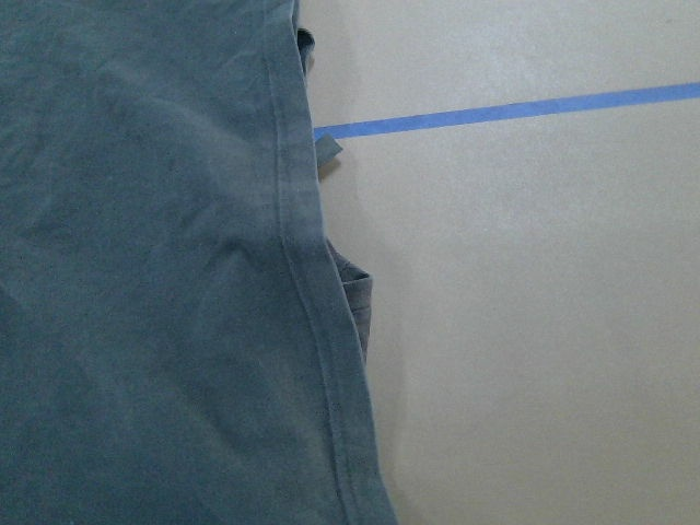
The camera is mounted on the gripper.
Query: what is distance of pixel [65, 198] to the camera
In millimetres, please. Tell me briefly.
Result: In this image, the depth of pixel [65, 198] is roughly 316 millimetres.
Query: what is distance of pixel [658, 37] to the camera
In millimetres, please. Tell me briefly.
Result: In this image, the depth of pixel [658, 37] is roughly 304 millimetres.
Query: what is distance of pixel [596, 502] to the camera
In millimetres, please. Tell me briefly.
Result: In this image, the depth of pixel [596, 502] is roughly 226 millimetres.
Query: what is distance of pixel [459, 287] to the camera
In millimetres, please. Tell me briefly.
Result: In this image, the depth of pixel [459, 287] is roughly 269 millimetres.
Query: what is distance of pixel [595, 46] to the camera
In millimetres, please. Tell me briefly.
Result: In this image, the depth of pixel [595, 46] is roughly 308 millimetres.
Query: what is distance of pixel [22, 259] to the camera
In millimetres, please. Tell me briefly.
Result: In this image, the depth of pixel [22, 259] is roughly 305 millimetres.
